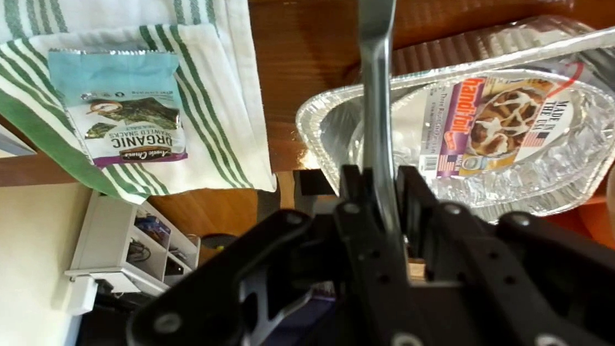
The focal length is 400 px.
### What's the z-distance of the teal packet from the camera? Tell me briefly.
Roughly 0.297 m.

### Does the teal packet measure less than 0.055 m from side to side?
No.

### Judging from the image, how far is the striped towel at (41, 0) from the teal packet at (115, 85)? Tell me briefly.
Best guess: 0.084 m.

